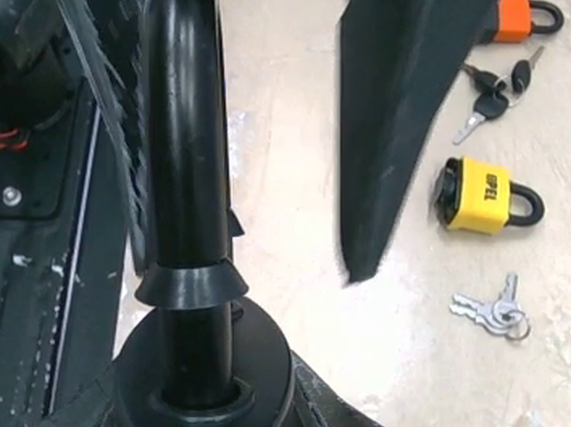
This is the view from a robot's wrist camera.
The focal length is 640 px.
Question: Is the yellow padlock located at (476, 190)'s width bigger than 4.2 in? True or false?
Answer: false

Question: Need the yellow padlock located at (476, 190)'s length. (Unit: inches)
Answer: I'd say 3.0 in.

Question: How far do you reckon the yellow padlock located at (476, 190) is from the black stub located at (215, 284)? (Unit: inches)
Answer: My estimate is 14.9 in.

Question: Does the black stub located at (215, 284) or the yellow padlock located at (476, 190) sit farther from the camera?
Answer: The yellow padlock lies farther out.

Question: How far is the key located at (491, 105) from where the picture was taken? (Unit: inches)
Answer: Roughly 18.5 in from the viewpoint.

